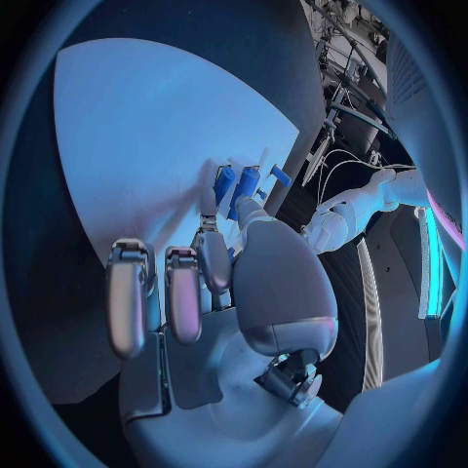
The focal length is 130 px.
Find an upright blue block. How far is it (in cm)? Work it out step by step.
Location: (246, 184)
Endpoints: (235, 188), (252, 195)
Apparent span = √((252 - 235)² + (195 - 188)²) = 18 px
Actual span ≈ 2.2 cm
Depth = focal length × actual span / apparent span = 130 × 2.2 / 18 = 15.9 cm
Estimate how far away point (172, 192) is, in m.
0.11
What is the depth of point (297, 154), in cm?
38.3
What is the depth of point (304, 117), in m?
0.24
